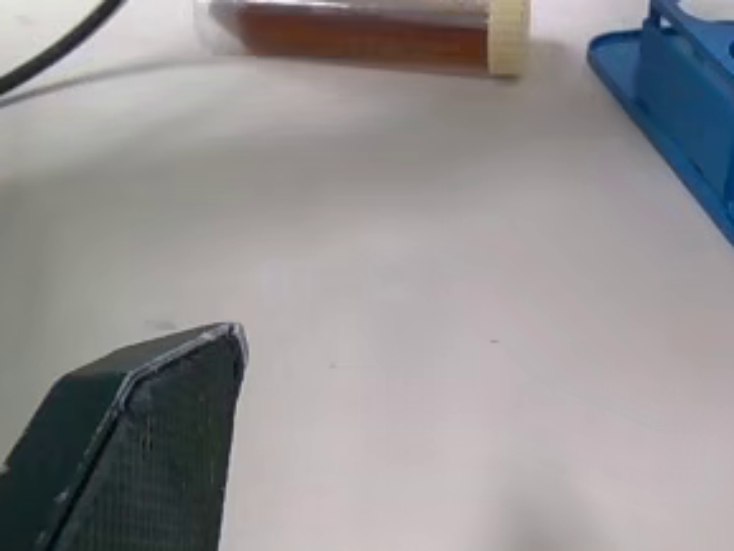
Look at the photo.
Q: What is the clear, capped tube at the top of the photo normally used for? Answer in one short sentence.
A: It is normally used for holding liquids or samples.
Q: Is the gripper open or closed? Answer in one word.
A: Open
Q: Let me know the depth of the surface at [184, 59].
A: Depth: 35.8 centimeters.
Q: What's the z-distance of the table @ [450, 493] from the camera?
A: 20.2 centimeters, roughly.
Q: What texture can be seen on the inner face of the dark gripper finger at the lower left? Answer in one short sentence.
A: It has a fine grid-like, ridged texture.
